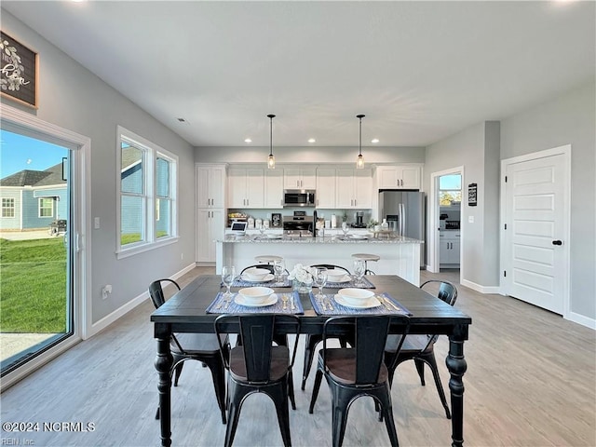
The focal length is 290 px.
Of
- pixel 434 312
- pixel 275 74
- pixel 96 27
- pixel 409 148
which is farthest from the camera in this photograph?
pixel 409 148

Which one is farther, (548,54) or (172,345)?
(548,54)

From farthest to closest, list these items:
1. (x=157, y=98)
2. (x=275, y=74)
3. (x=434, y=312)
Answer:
(x=157, y=98) > (x=275, y=74) > (x=434, y=312)

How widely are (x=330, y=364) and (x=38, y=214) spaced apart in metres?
2.68

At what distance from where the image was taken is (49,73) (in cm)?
246

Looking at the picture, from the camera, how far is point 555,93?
11.6 feet

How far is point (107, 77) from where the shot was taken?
312 centimetres

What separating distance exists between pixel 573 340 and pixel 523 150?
2554 mm

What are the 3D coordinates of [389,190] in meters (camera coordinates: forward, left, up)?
(6.47, -2.04, 0.73)

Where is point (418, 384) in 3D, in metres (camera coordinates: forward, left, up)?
(2.20, -0.91, -1.21)

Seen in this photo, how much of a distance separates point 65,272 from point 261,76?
9.01 ft

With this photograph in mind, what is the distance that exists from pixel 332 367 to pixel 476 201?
437 centimetres

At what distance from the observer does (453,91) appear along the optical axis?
3.47m

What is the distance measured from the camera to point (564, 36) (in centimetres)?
240

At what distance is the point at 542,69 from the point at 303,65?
7.94ft

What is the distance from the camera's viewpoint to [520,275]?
166 inches

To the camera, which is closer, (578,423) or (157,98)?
(578,423)

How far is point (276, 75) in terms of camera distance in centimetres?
308

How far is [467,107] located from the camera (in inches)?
157

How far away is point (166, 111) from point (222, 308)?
360 centimetres

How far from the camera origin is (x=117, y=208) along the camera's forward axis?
11.3ft

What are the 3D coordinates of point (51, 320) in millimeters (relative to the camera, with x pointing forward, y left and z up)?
(2666, 2255, -891)

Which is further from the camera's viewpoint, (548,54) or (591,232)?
(591,232)
